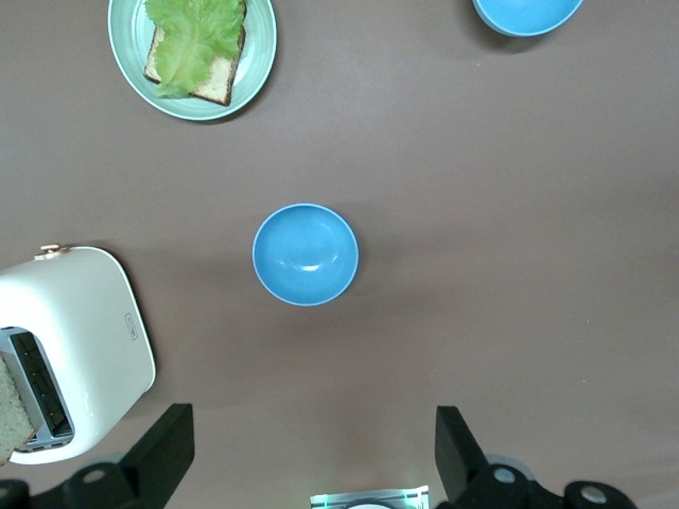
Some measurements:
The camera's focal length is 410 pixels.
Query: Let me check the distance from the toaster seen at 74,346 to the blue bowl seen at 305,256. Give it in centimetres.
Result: 28.8 cm
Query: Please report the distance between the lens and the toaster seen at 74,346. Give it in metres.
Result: 0.448 m
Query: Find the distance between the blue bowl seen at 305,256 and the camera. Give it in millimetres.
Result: 565 mm
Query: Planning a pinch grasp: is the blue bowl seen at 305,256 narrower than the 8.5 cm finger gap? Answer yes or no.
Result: no
